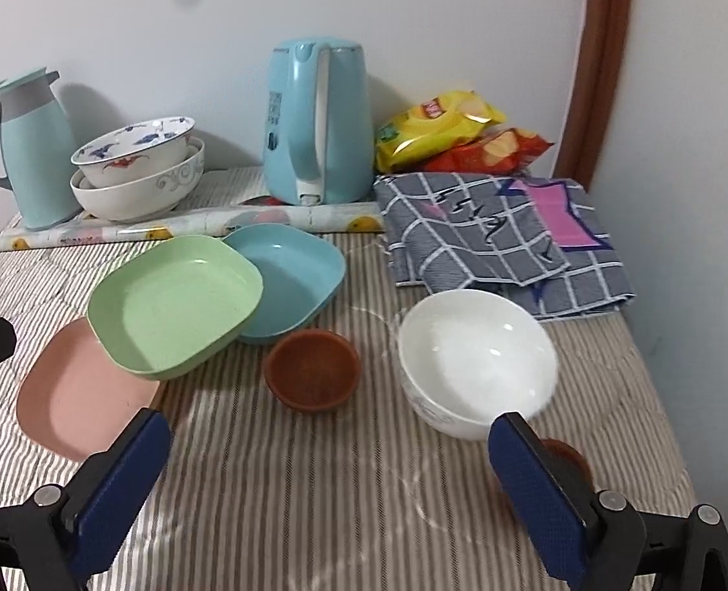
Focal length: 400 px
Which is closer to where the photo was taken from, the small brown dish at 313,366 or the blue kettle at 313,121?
The small brown dish
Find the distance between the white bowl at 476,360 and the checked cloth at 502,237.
~15.7 centimeters
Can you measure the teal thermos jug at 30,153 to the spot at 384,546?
~62.6 centimeters
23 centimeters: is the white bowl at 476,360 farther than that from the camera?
Yes
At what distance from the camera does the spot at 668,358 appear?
~42.4 centimeters
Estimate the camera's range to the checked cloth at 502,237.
~40.5 centimeters
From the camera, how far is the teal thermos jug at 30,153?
~38.2 centimeters
